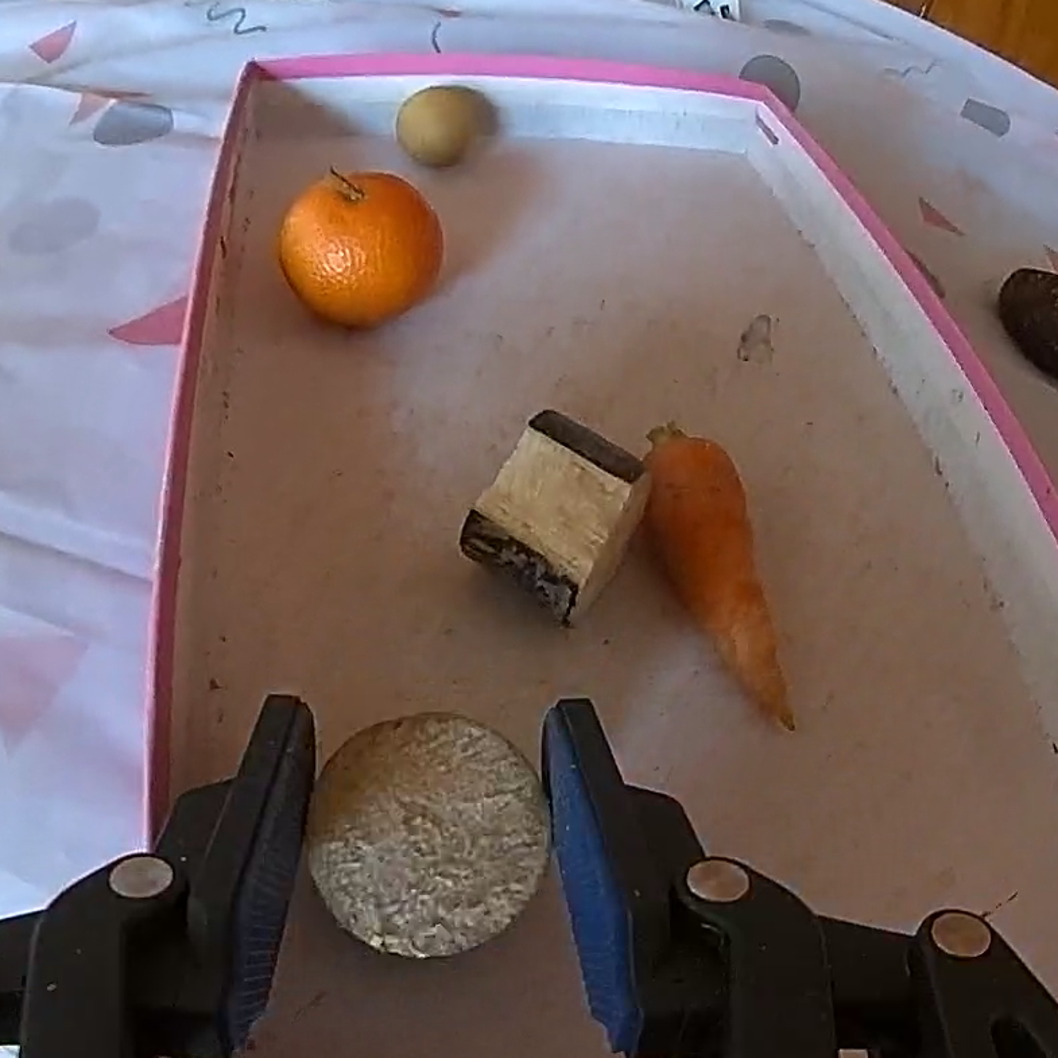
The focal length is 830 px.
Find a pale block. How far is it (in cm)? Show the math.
Location: (553, 529)
Opposite edges: (516, 581), (608, 441)
Apparent span = √((608 - 516)² + (581 - 441)²) = 168 px
Actual span ≈ 3.0 cm
Depth = focal length · actual span / apparent span = 830 · 3.0 / 168 = 14.8 cm
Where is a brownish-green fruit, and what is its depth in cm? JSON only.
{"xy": [445, 124], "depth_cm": 24.4}
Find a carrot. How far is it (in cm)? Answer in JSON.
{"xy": [714, 562], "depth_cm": 15.4}
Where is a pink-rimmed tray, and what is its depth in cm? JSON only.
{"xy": [499, 66], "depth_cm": 25.8}
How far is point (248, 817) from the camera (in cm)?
8.6
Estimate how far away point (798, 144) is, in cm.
24.3
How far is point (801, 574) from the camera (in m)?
0.171
